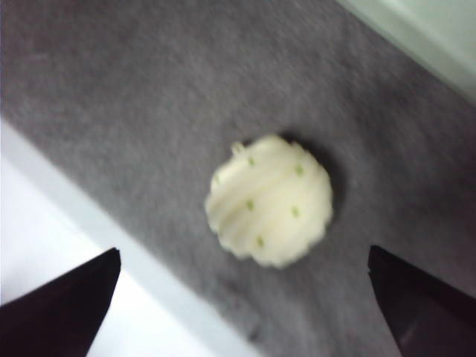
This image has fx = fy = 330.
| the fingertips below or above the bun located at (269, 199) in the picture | below |
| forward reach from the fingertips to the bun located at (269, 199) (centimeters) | 2.7 |
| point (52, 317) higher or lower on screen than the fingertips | lower |
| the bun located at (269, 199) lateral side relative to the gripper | right |
